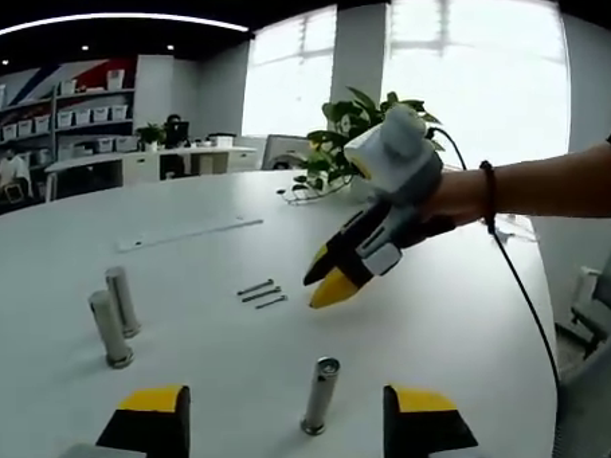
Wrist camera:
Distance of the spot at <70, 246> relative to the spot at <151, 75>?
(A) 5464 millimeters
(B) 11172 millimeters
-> (A)
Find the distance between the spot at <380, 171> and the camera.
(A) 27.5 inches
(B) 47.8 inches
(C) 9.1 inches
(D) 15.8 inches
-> (C)
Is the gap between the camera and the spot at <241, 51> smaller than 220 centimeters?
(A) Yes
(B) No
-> (B)
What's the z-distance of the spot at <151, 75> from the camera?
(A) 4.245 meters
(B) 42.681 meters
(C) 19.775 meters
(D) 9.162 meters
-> (A)
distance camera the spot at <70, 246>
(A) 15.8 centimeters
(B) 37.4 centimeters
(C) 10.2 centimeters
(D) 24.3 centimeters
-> (B)
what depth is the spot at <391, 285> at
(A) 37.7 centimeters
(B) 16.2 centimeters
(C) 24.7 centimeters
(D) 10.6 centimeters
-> (A)
